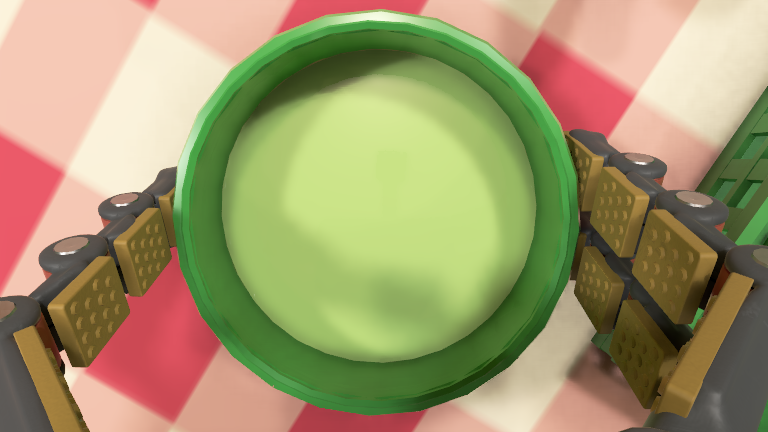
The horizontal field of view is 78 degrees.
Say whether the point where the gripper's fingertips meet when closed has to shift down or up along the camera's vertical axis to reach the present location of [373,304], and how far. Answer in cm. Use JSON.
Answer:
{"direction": "down", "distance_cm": 4.2}

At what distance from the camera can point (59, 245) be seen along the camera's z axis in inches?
4.64

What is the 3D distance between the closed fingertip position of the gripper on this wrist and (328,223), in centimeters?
2.5

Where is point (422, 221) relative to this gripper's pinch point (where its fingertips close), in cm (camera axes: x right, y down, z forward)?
(1.7, 1.0, 1.2)

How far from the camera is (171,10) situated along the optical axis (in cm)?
19.3

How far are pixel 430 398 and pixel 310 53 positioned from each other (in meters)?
0.118

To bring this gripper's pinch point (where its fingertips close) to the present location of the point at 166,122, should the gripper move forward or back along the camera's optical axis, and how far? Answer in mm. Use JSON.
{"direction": "forward", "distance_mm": 29}

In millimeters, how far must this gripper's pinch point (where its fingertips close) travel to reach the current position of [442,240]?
33

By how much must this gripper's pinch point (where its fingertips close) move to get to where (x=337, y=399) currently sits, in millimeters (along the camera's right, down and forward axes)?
(-12, 66, -18)

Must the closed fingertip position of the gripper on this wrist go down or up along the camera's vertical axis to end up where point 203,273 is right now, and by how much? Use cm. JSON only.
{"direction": "down", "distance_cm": 2.6}

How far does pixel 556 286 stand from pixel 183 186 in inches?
4.60

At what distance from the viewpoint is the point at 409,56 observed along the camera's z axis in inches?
6.86

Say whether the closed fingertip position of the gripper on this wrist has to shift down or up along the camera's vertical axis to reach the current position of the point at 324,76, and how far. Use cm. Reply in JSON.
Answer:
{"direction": "up", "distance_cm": 4.4}

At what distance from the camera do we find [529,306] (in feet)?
0.508

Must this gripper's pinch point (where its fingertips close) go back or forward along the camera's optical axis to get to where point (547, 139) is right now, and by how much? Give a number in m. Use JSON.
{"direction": "back", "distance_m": 0.028}

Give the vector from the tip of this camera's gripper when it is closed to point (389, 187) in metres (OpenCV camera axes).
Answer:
(0.004, -0.003, 0.011)

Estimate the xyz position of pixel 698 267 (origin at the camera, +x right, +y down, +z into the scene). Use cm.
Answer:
(6.2, 1.0, 9.4)

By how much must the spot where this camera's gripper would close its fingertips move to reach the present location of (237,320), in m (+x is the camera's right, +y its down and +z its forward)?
(-0.047, 0.043, -0.010)

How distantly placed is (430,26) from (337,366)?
12.1 centimetres

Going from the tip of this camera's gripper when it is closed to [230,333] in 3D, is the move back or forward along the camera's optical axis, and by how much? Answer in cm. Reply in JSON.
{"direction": "back", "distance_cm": 2.0}
